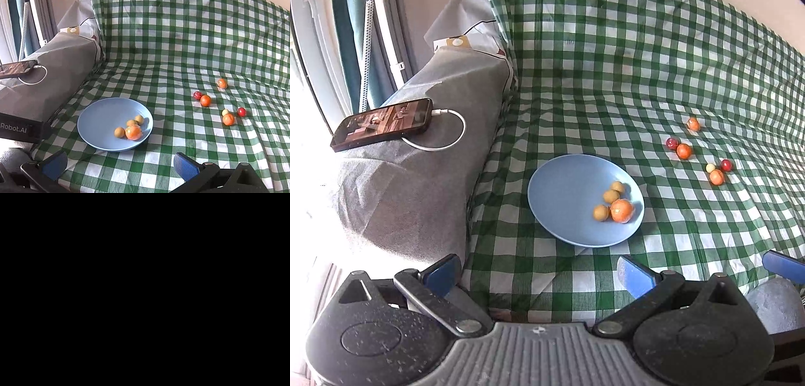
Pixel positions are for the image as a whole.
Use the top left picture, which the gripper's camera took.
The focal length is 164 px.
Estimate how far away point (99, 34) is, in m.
0.673
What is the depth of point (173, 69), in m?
0.660
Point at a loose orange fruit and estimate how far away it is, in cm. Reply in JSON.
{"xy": [228, 119], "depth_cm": 40.1}
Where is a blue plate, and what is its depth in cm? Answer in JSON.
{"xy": [98, 112], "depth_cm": 46.5}
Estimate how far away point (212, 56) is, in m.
0.618
